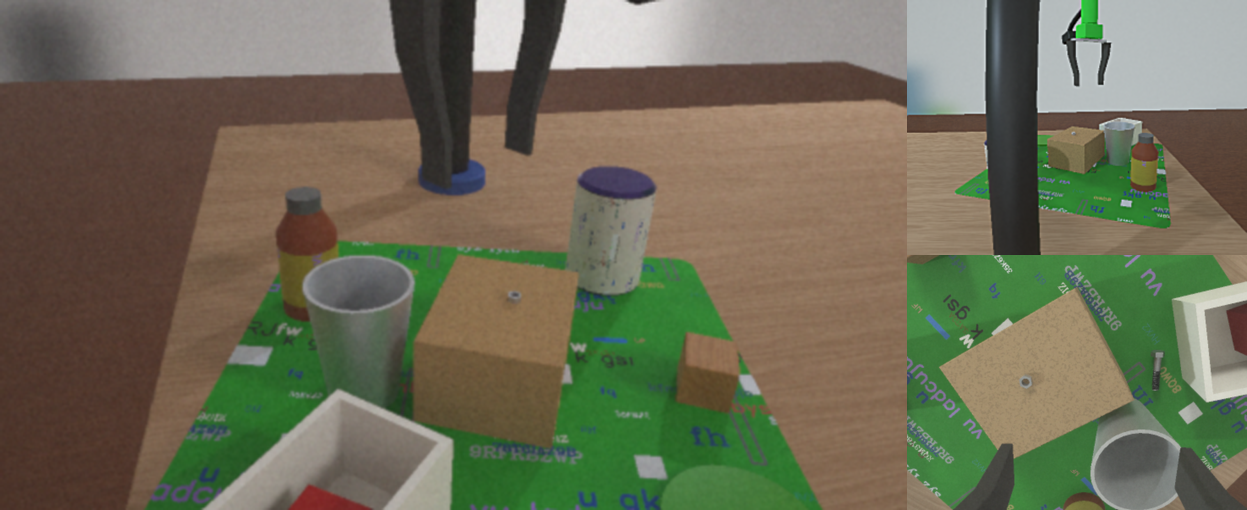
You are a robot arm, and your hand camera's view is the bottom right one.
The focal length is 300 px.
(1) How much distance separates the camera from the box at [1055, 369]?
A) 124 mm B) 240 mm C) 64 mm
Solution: B
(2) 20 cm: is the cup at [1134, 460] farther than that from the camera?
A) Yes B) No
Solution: A
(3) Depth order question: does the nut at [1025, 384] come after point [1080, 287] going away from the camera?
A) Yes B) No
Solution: B
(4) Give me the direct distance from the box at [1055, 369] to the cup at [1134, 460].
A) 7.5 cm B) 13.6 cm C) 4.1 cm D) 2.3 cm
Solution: B
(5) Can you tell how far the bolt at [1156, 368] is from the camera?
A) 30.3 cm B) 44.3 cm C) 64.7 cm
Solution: A
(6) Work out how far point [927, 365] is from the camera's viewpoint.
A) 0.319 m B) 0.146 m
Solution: A
